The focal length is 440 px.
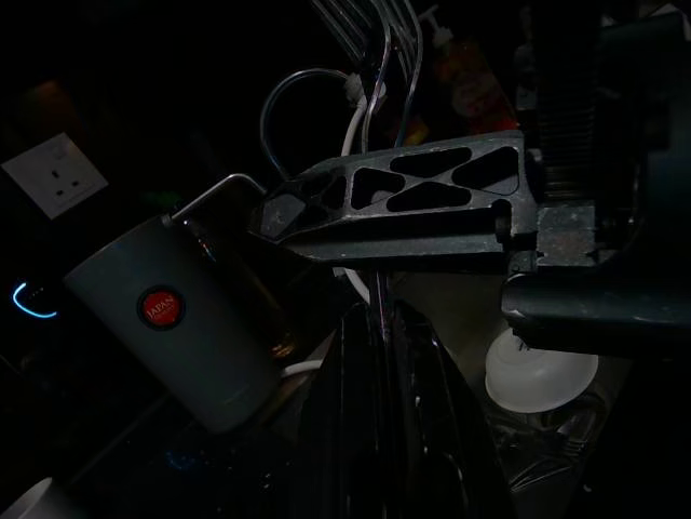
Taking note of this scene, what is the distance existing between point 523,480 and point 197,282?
1.220ft

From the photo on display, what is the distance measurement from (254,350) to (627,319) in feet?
1.584

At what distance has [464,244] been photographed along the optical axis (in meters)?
0.099

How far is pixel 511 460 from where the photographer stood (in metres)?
0.291

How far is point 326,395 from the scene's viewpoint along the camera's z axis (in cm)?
7.9

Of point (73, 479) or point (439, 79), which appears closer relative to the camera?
point (73, 479)

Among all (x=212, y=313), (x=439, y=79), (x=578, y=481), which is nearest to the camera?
(x=578, y=481)

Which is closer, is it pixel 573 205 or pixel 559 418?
pixel 573 205

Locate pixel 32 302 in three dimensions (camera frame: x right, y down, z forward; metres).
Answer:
(-0.380, 0.061, 0.530)

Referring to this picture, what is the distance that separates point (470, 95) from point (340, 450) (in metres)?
0.789

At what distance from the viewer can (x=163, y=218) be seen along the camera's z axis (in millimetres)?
487

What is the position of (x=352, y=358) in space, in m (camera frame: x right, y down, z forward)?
(0.001, 0.020, 0.085)

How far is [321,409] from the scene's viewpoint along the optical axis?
0.076 m

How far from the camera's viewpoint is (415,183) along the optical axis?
10.2cm

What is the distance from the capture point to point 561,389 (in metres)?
0.306

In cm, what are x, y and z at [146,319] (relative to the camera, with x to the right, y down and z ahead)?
(-20.9, 7.0, 45.6)

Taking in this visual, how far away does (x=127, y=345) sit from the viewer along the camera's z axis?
46.4 cm

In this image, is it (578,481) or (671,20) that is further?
(578,481)

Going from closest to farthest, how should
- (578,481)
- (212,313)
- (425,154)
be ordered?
(425,154) < (578,481) < (212,313)

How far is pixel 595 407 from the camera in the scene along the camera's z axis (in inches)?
11.25

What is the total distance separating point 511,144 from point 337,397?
2.54 inches

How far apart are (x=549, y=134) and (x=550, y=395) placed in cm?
28.2

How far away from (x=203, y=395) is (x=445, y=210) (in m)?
0.455
